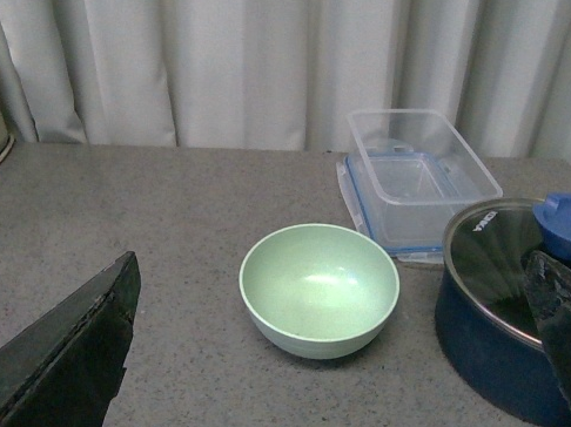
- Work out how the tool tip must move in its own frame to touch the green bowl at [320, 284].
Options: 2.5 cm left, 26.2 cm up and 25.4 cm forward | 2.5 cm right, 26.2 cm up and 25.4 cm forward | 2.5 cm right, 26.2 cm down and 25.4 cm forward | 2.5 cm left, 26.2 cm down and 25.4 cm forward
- 2.5 cm right, 26.2 cm down and 25.4 cm forward
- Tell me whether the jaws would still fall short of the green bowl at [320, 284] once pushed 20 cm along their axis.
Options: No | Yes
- Yes
